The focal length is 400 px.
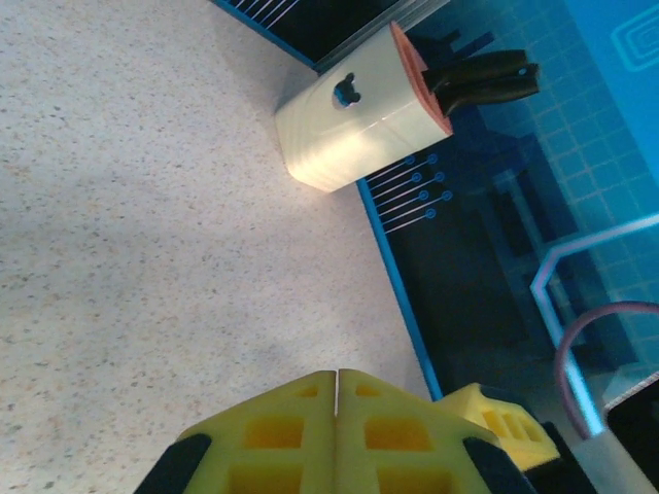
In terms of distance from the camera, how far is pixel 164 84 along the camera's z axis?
16.35 inches

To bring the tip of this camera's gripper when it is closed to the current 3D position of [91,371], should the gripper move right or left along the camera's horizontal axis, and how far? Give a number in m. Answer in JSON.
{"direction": "left", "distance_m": 0.157}

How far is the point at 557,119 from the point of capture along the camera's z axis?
2.042ft

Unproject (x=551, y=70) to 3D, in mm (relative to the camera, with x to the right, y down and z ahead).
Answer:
(351, -278, 627)

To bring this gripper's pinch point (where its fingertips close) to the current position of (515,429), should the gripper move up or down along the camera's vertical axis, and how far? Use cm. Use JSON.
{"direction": "down", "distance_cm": 3.4}

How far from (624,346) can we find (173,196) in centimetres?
63.9

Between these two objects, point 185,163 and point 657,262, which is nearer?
point 185,163

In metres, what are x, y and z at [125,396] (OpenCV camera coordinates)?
(-0.139, 0.103, 0.271)

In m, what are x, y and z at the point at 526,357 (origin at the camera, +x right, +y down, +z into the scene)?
(0.319, 0.180, 0.644)

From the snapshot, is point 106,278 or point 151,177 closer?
point 106,278

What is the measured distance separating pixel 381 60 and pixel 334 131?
0.100 metres

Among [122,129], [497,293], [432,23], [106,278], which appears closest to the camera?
[106,278]

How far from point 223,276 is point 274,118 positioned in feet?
0.943

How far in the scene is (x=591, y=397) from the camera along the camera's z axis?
597 mm

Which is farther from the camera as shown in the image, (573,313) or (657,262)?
(573,313)

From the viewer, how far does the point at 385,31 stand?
48.1 cm

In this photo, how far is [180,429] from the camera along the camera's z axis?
294 millimetres

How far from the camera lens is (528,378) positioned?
642 mm

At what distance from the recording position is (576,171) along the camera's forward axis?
1.996 ft

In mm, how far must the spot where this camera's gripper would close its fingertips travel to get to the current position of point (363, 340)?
473

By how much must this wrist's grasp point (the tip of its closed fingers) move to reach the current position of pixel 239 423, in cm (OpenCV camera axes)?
(-1.6, -0.4, -2.6)

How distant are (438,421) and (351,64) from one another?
508 millimetres

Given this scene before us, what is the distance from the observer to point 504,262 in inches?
26.12

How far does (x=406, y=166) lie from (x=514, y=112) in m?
0.201

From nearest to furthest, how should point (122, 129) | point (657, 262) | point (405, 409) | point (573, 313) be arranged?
point (405, 409) < point (122, 129) < point (657, 262) < point (573, 313)

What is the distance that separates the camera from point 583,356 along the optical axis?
604 millimetres

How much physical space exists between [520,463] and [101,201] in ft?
1.046
